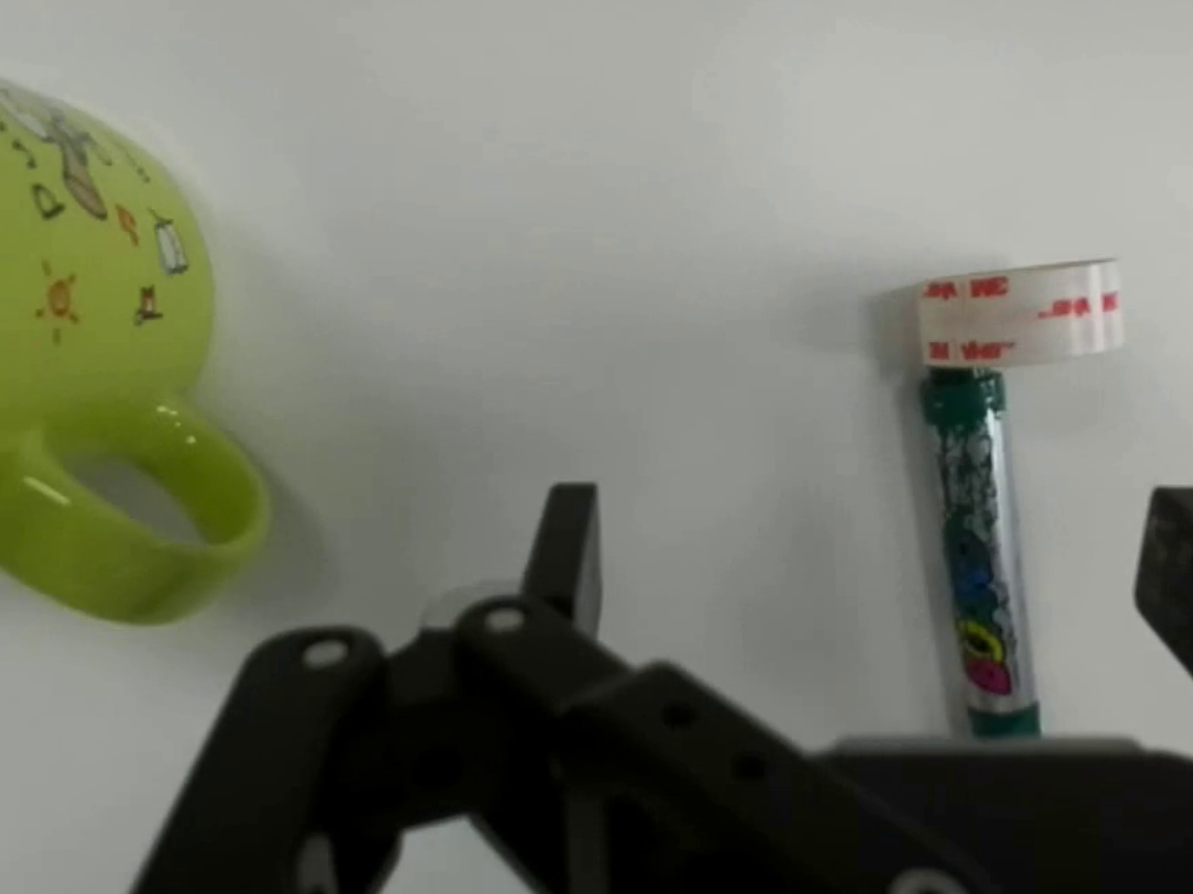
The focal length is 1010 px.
(1) What gripper opening do I need for the tape located at (1021, 316)?
Solution: 0.019 m
(2) What's the overall length of the tape located at (1021, 316)?
Solution: 0.041 m
